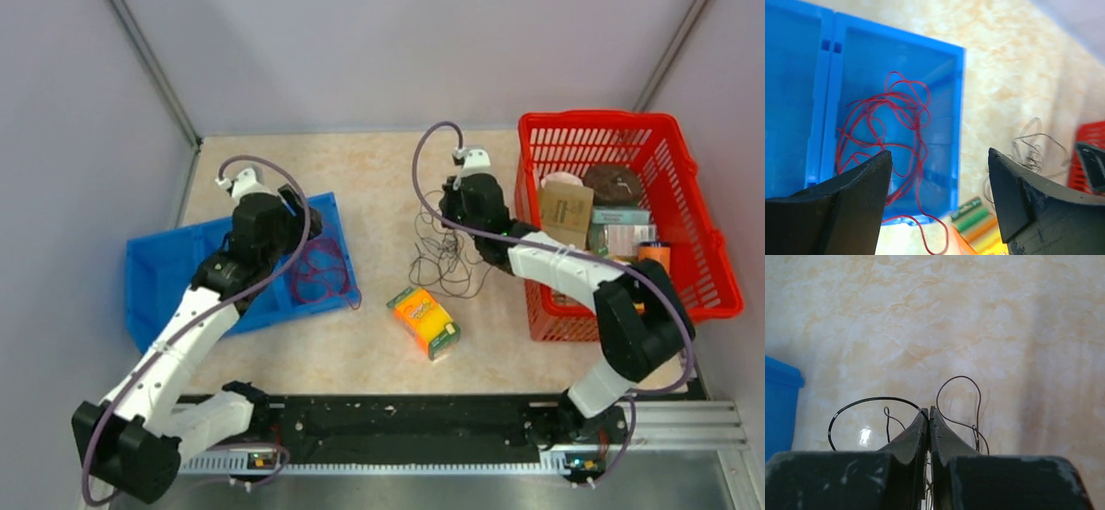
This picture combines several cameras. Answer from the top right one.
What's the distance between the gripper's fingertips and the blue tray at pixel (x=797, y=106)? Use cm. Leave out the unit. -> 23.2
